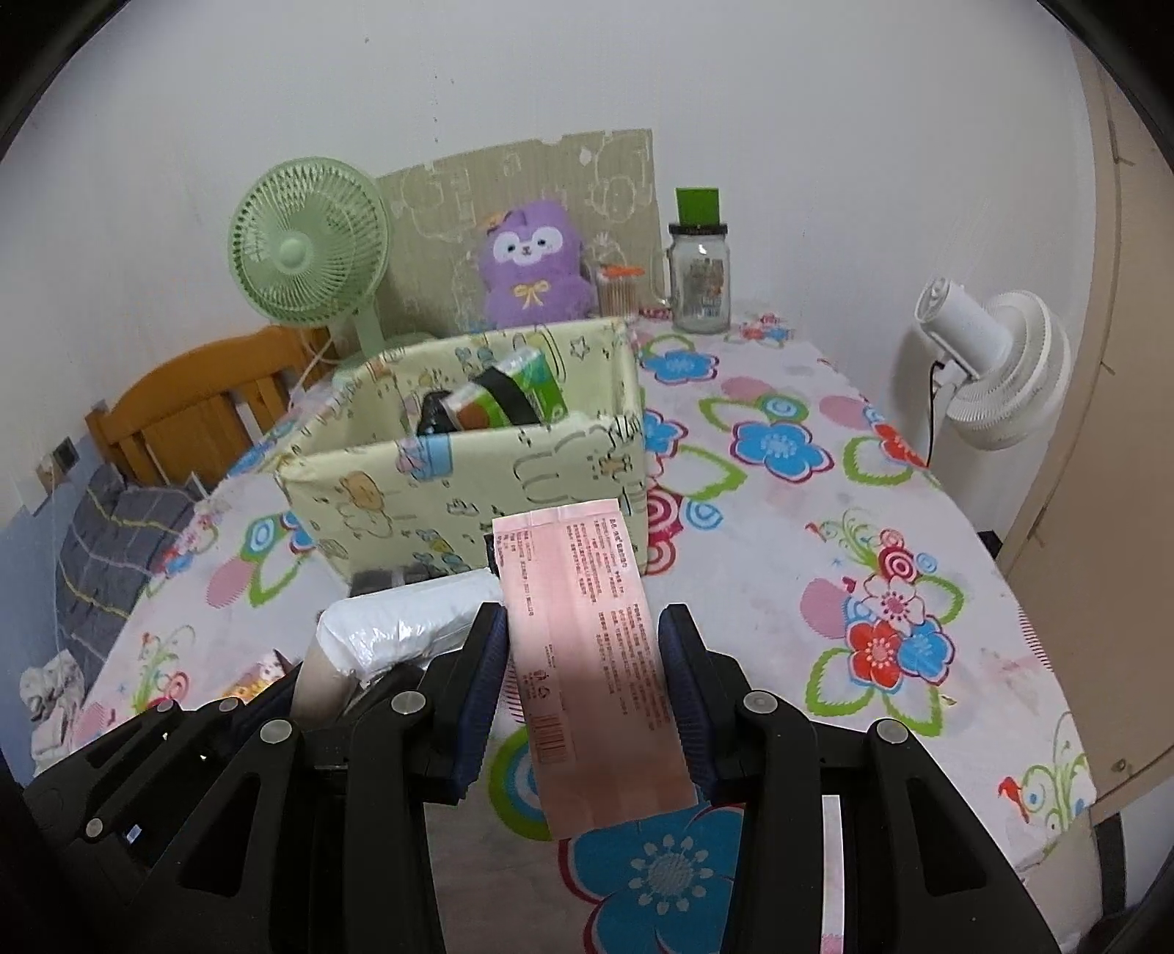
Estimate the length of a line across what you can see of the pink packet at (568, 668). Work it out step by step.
Physical size ≈ 3.6 cm
Edge pixels: (517, 681), (656, 646)
Size in pixels = √((656 − 517)² + (681 − 646)²) = 143 px
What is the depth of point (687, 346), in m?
0.50
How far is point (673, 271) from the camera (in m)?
0.49
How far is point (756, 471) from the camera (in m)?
0.30
